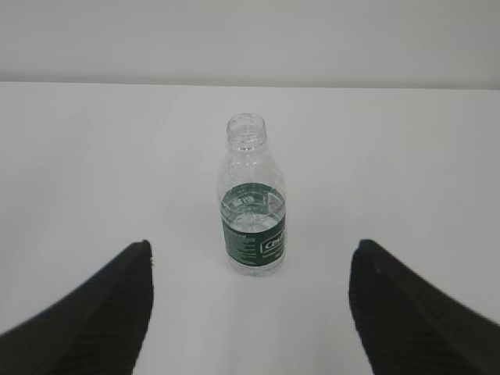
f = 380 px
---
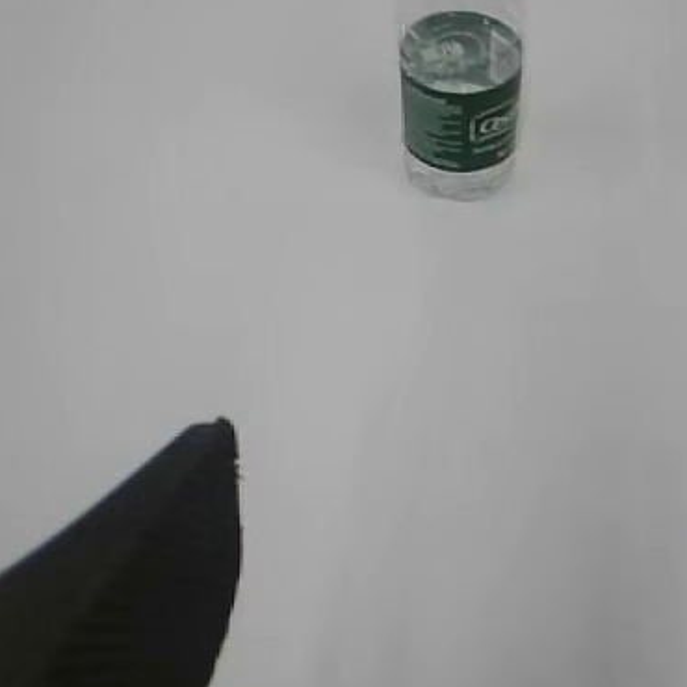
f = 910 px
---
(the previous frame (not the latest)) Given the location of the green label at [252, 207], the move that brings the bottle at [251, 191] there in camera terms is 0.001 m to the right, 0.014 m down and 0.007 m forward.
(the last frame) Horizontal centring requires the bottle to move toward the left.
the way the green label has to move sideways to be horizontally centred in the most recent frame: left.
